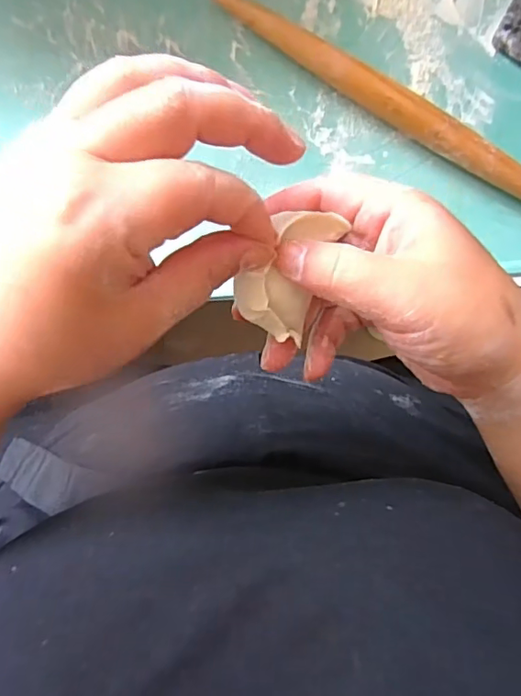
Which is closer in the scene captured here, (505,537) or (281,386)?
(505,537)

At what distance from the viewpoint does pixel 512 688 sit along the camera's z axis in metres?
0.15

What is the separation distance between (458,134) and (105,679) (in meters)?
0.39

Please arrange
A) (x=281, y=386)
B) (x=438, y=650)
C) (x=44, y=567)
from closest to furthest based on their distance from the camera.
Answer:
(x=438, y=650), (x=44, y=567), (x=281, y=386)

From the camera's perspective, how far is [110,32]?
40.1 cm

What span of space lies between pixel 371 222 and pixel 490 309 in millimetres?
56

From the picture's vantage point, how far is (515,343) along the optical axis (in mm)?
190

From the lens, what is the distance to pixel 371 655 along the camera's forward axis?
0.553ft

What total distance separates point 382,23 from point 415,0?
32mm

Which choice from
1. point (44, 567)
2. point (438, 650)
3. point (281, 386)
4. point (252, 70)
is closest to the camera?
point (438, 650)

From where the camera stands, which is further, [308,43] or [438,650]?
[308,43]

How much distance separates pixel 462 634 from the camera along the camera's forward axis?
168 mm

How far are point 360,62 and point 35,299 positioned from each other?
1.055 ft

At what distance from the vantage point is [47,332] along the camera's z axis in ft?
0.56

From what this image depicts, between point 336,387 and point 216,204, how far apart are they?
0.725ft

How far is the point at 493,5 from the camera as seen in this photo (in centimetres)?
41.6

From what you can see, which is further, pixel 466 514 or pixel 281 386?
pixel 281 386

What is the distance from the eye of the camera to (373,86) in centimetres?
38.8

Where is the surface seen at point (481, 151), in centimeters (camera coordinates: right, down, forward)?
(16.2, -14.4, 38.8)

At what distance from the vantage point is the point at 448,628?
0.17 m

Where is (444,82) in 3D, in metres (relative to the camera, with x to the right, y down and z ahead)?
(0.143, -0.204, 0.414)

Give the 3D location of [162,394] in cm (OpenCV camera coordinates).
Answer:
(-6.5, 3.2, 37.3)

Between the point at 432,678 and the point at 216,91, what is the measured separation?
194 mm
